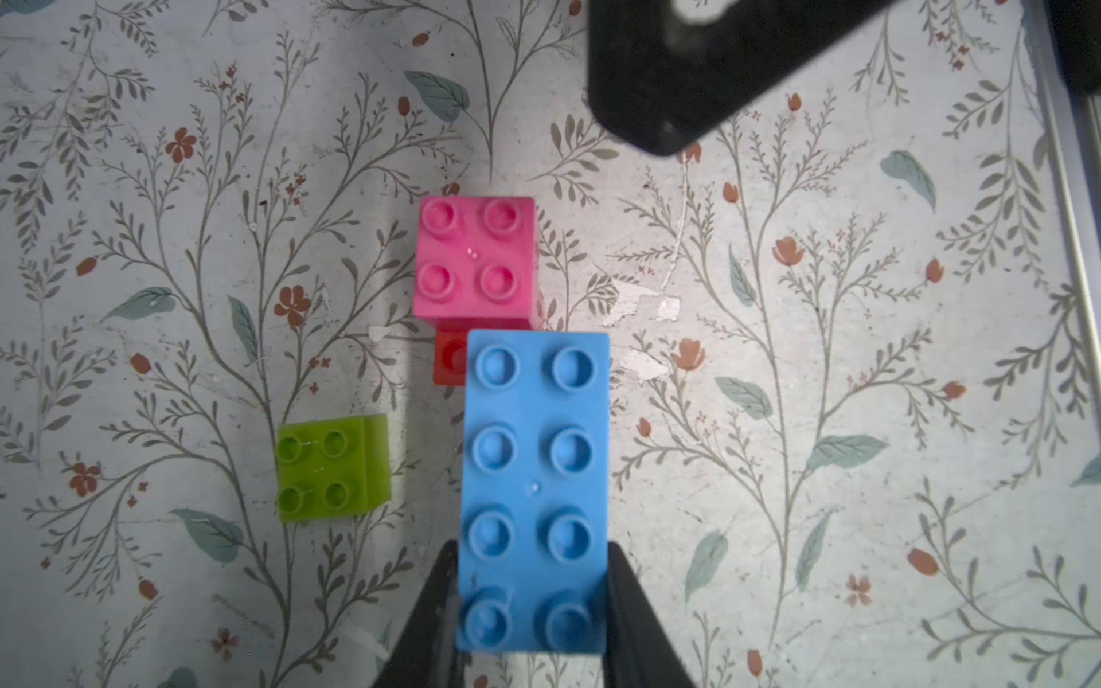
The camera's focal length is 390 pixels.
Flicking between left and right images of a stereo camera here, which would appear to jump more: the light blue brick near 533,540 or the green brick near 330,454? the light blue brick
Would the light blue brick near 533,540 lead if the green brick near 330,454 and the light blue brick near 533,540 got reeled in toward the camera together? yes
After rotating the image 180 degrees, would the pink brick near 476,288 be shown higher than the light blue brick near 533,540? no
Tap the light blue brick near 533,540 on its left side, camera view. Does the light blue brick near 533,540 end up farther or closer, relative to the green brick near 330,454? farther
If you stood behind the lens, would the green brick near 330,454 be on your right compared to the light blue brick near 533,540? no
